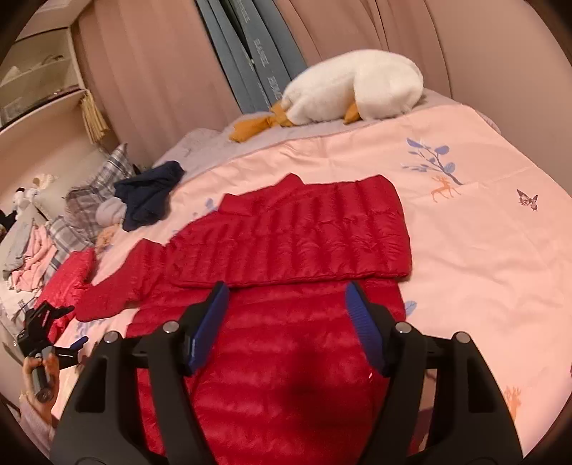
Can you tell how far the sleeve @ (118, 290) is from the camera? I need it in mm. About 361 millimetres.
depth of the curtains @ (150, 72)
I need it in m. Approximately 0.965 metres.
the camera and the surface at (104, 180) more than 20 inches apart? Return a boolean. true
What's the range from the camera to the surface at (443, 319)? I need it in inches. About 6.6 inches.
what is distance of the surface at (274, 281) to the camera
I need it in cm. 25.3 centimetres.
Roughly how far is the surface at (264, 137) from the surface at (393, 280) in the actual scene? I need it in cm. Roughly 58.6 centimetres in a straight line.
